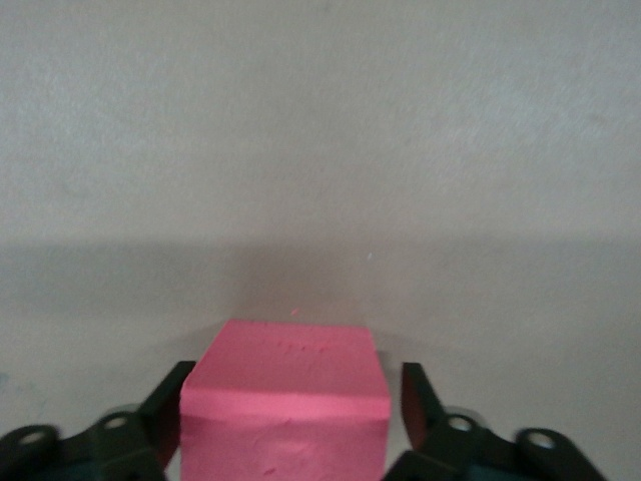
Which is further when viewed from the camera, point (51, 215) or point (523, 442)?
point (51, 215)

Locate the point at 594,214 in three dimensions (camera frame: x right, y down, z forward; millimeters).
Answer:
(113, -13, 161)

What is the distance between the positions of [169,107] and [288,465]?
137 millimetres

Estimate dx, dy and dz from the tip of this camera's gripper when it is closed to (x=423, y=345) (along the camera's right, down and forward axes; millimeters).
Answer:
(53, -19, 4)

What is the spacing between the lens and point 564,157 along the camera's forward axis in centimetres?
15.8

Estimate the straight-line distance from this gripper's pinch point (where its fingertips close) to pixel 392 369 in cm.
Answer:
4.1

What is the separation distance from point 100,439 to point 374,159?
0.129 metres

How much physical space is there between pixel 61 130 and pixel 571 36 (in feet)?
0.681

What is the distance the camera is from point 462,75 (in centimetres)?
15.3

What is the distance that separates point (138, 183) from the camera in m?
0.160

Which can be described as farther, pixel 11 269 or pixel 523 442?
pixel 11 269

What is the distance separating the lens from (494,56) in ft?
0.499

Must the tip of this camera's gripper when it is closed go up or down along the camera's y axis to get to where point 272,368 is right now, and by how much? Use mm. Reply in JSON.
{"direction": "up", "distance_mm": 22}

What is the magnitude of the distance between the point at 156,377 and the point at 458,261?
0.140m

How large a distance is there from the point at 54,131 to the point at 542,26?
0.655 feet

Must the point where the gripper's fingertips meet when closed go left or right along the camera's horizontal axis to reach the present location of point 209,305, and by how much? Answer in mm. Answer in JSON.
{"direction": "left", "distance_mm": 39}

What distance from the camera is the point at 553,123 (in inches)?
6.14

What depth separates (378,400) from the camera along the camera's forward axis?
113 mm

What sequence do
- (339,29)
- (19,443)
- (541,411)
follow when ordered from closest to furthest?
(19,443) < (339,29) < (541,411)

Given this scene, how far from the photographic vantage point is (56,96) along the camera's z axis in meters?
0.155

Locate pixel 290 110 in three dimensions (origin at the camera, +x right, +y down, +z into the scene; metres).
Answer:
(-0.013, -0.054, 0.155)

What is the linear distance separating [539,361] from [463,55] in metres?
0.133

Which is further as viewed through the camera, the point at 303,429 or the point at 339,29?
the point at 339,29

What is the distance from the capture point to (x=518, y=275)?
16.4 cm

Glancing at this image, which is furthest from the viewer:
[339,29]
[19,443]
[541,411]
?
[541,411]

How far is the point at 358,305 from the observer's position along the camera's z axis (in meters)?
0.166

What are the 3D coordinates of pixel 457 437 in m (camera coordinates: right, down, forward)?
(0.035, 0.051, 0.102)
